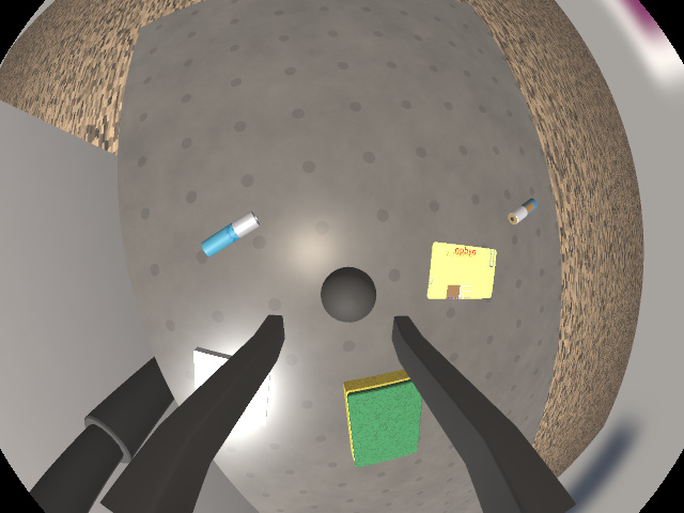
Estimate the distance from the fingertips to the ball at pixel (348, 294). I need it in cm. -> approximately 3 cm
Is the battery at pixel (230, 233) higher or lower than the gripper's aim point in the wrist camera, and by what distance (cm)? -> up: 5 cm
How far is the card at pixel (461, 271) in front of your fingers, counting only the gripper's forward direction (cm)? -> approximately 9 cm
